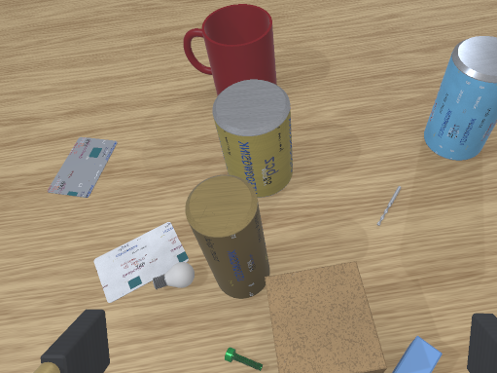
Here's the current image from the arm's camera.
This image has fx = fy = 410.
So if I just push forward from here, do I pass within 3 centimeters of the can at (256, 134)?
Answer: Nope
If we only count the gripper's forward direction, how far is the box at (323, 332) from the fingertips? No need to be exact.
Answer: 15 centimeters
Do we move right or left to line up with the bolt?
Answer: Left
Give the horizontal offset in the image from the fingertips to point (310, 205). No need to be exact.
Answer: 3 centimeters to the right
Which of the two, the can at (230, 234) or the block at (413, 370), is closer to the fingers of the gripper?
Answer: The can
